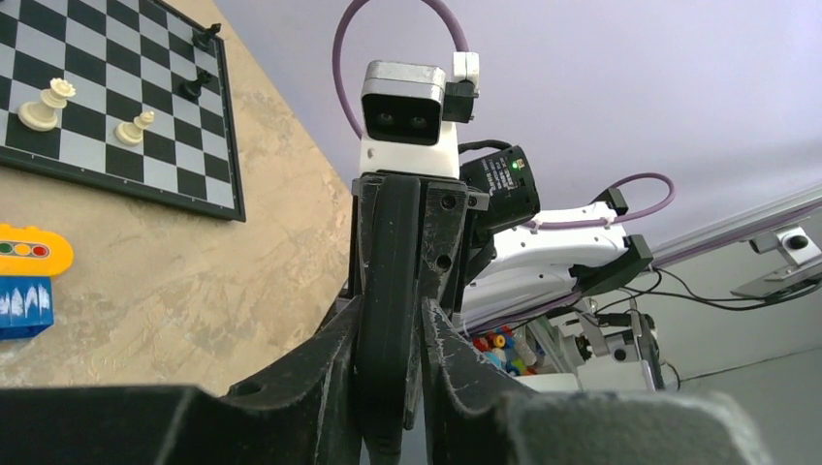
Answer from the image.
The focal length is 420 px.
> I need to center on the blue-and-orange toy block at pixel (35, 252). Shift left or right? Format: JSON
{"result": "left"}
